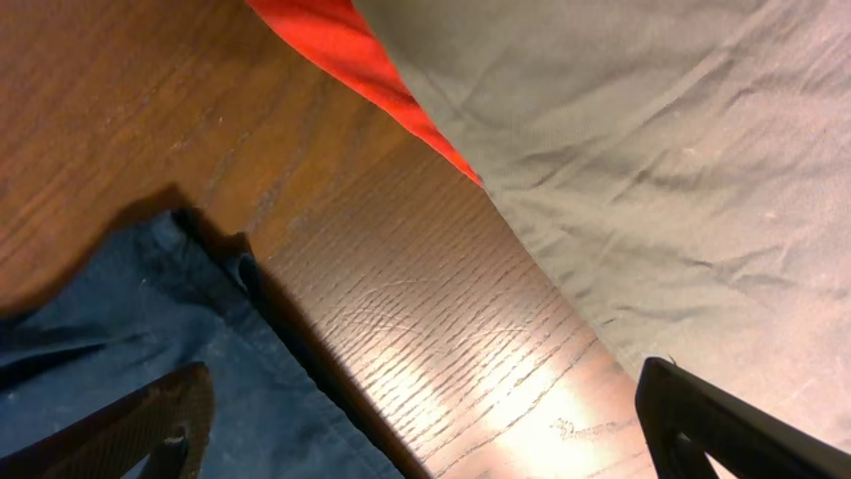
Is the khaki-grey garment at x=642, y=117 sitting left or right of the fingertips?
right

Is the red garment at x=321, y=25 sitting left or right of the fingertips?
left

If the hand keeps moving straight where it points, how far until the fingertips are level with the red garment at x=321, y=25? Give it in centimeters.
13.1 centimeters

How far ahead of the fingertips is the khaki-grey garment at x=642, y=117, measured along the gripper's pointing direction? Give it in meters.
0.127 meters

